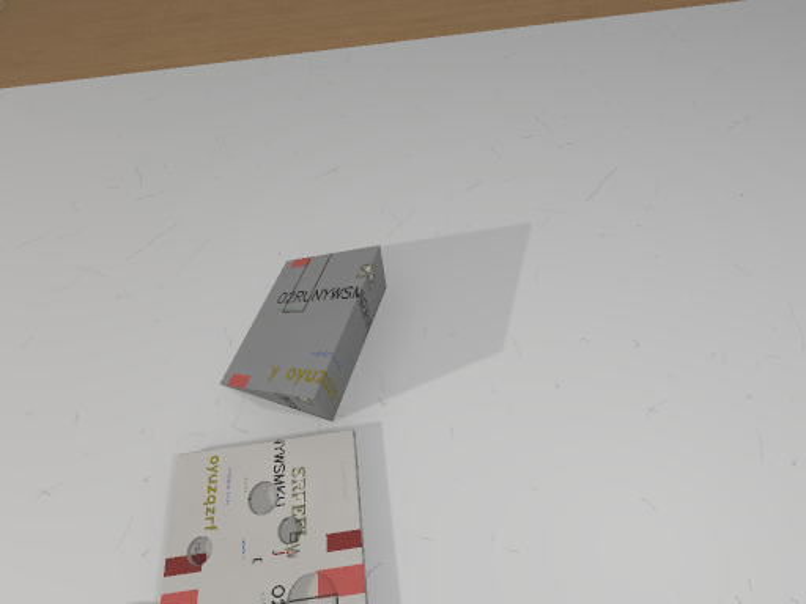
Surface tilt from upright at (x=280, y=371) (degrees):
58
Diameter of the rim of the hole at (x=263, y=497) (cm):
2
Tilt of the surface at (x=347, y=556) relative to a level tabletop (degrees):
0
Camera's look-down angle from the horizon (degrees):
61
